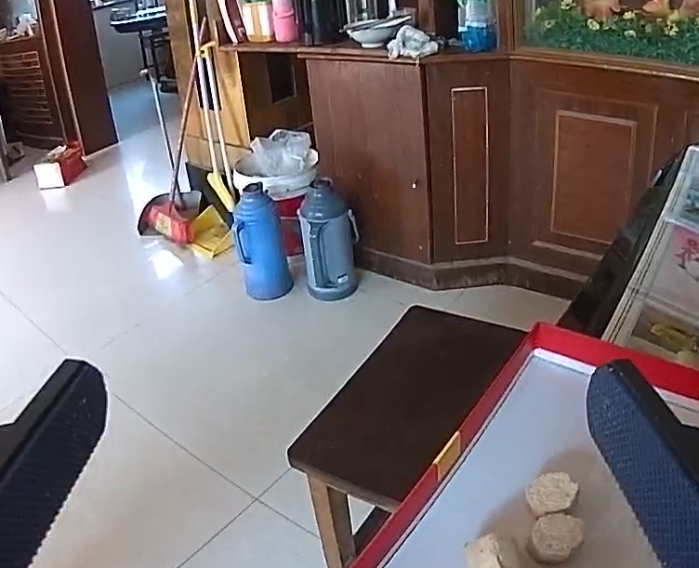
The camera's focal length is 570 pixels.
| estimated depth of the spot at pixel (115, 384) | 1.49 m. |
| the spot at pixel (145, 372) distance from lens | 1.53 m. |
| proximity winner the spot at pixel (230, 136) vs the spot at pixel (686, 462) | The spot at pixel (686, 462). |
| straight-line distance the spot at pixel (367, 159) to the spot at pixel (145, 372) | 0.89 m. |
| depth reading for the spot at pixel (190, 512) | 1.13 m. |
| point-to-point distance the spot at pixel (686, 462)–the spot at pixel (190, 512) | 1.22 m. |
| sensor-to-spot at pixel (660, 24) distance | 1.14 m. |
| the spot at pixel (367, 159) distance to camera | 1.65 m. |
